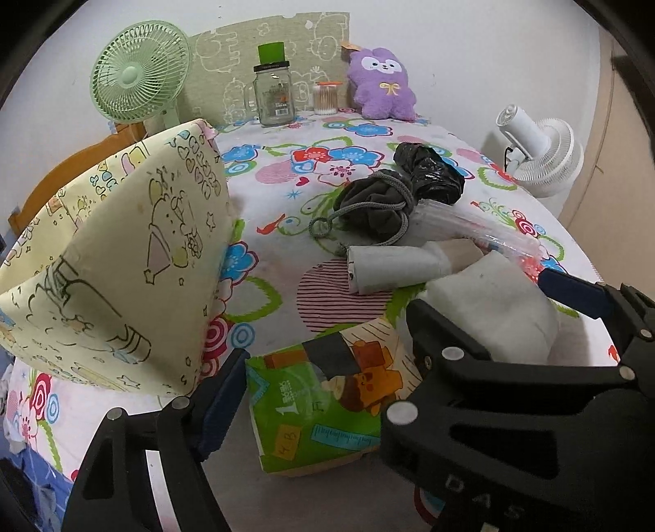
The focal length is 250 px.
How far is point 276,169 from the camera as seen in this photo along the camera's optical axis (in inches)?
10.79

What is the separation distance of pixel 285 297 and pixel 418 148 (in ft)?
0.617

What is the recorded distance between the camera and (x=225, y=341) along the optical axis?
0.440ft

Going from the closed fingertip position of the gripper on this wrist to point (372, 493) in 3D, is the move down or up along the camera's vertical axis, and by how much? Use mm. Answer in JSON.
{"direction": "down", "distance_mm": 55}

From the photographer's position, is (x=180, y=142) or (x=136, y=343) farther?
(x=180, y=142)

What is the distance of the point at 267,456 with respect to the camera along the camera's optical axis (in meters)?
0.077

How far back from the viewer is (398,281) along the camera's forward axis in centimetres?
14.7

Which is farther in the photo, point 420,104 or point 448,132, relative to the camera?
point 420,104

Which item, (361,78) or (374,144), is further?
(361,78)

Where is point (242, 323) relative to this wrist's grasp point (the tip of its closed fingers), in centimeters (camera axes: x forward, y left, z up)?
(1.0, 5.1, 1.3)

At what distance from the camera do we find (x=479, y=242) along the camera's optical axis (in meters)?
0.155

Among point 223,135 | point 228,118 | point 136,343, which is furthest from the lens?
point 228,118

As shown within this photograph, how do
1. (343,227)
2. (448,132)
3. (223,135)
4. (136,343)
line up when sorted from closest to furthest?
(136,343) < (343,227) < (448,132) < (223,135)

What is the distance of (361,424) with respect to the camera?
0.085 meters

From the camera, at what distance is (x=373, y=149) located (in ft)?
1.007

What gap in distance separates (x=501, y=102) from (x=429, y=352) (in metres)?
0.891

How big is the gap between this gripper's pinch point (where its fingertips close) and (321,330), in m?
0.013

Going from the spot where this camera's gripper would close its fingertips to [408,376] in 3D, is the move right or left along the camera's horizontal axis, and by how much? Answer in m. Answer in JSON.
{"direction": "right", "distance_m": 0.033}

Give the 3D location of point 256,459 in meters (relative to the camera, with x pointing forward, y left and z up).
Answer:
(0.093, 0.034, -0.080)

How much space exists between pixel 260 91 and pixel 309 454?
0.543 m

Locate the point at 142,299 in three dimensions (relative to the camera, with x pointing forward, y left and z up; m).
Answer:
(0.075, 0.070, -0.005)

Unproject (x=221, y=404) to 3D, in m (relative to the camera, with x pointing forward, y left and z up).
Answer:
(0.077, 0.039, -0.042)

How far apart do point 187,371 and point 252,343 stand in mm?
41

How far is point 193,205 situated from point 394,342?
0.126 meters

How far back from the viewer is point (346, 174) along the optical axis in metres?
0.254

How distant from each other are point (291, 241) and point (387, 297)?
0.085 meters

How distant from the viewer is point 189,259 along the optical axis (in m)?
0.116
